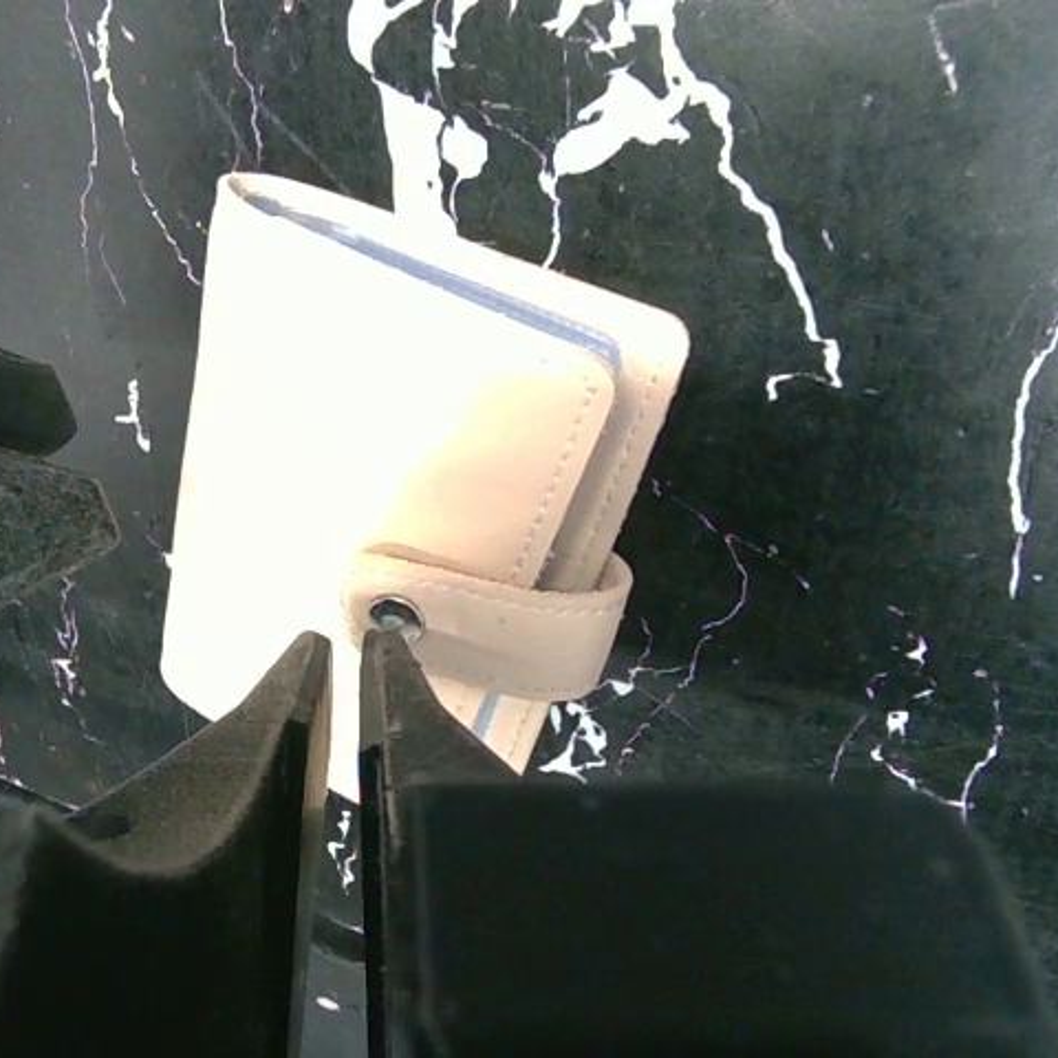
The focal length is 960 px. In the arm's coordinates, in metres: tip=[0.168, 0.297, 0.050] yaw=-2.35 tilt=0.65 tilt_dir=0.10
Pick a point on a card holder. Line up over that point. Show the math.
Card holder: at (433, 397)
Where the gripper would land: (358, 636)
Offset right in the picture ≈ 0.011 m
Offset up in the picture ≈ 0.040 m
Picture right, in the arm's axes = (cos(yaw), sin(yaw)) = (cos(-2.35), sin(-2.35)) = (-0.703, -0.711)
Picture up, in the arm's axes = (-sin(yaw), cos(yaw)) = (0.711, -0.703)
Move = offset right × picture right + offset up × picture up = 0.011 × (-0.703, -0.711) + 0.040 × (0.711, -0.703) = (0.021, -0.036) m
New position = tip + move = (0.168, 0.297) + (0.021, -0.036) = (0.189, 0.261) m
Distance to move = √(0.021² + (-0.036)²) = 0.042 m
Lined up already (within 0.02 m)? 0.042 ≥ 0.02, so no
